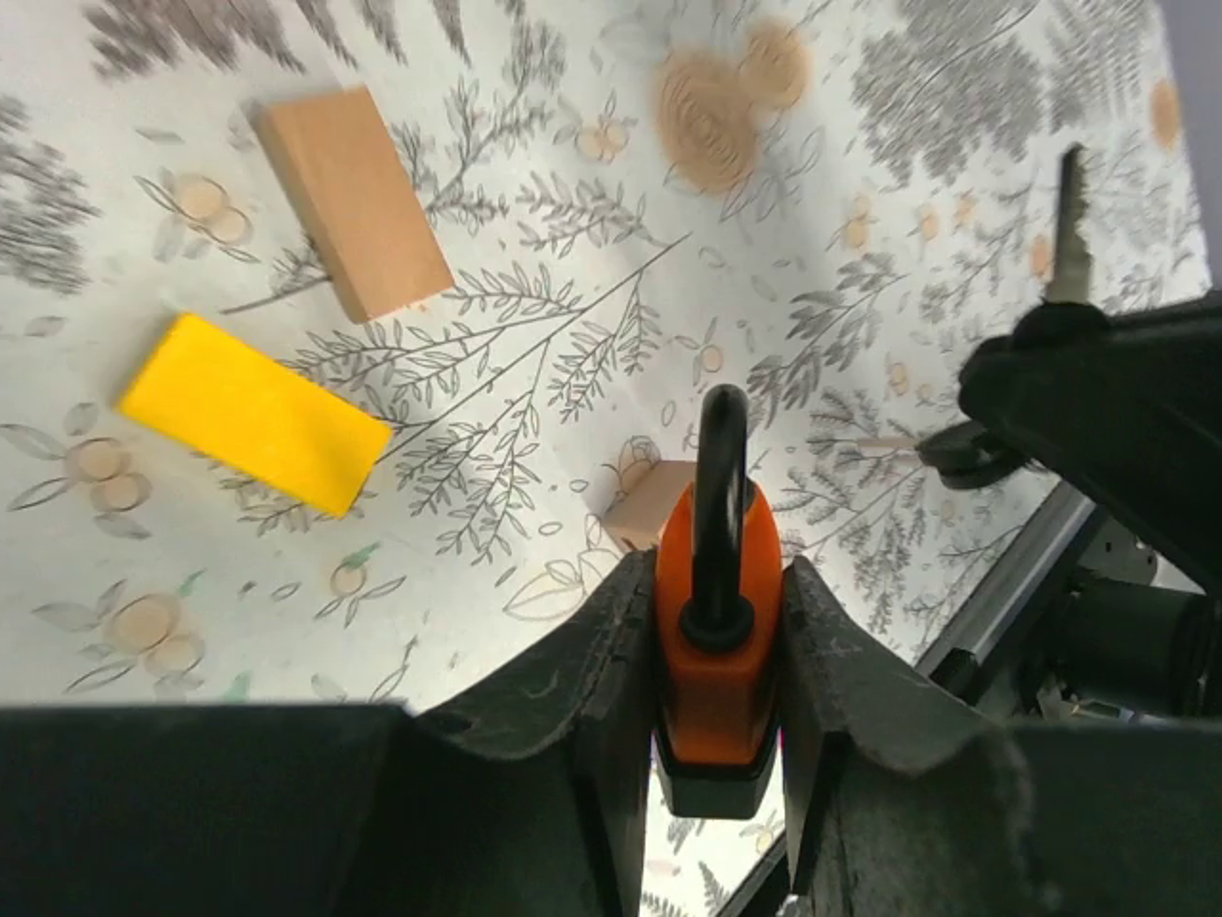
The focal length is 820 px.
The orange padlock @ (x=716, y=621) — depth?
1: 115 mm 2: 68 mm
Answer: 1
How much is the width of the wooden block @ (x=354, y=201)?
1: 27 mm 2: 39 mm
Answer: 1
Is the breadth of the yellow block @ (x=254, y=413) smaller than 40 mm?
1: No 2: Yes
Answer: 2
